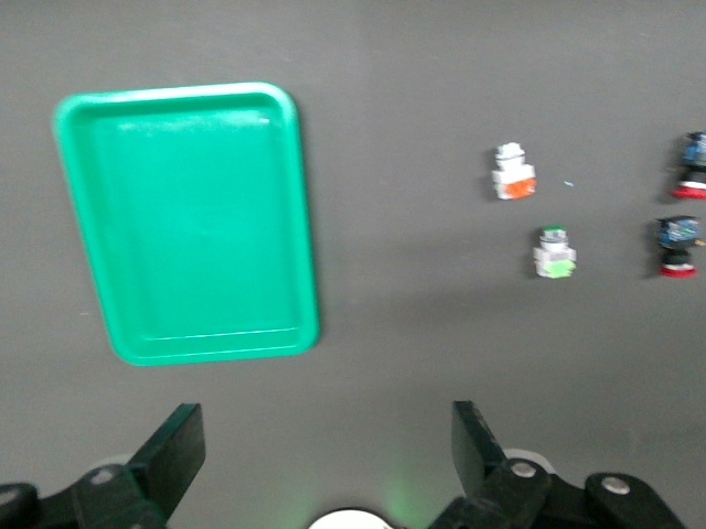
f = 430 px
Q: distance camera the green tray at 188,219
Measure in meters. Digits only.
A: 0.530
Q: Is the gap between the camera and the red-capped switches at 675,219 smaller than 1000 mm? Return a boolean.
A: True
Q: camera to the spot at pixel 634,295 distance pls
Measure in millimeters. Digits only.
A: 583
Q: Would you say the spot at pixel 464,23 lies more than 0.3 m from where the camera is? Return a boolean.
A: True
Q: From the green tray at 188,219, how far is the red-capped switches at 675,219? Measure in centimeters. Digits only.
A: 61.3
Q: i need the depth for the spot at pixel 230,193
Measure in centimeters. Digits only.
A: 52.3
